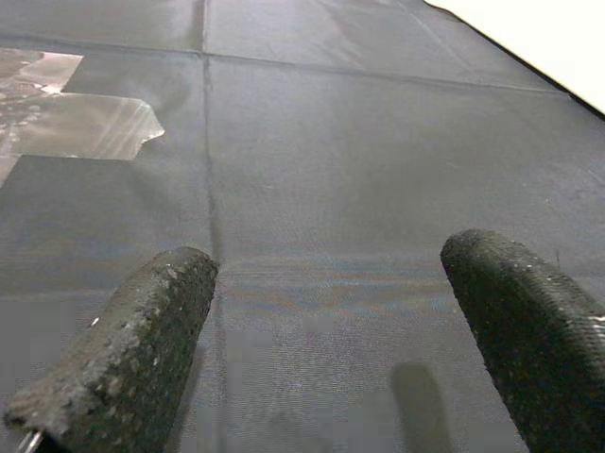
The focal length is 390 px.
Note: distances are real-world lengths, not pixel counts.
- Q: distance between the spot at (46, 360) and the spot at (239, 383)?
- Around 0.066 meters.
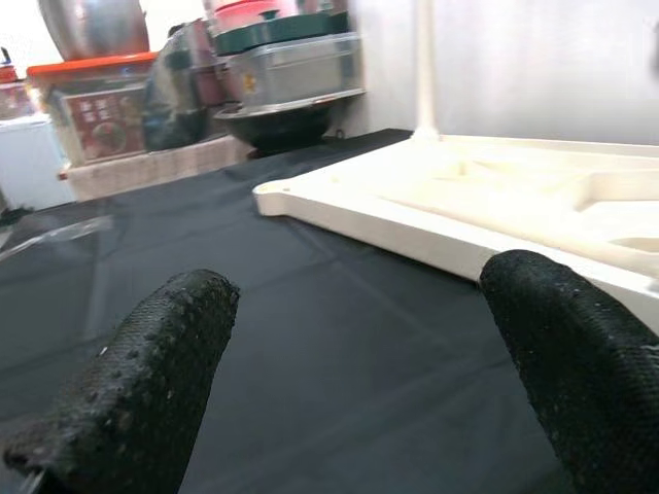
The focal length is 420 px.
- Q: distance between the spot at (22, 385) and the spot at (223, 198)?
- Around 0.429 meters.
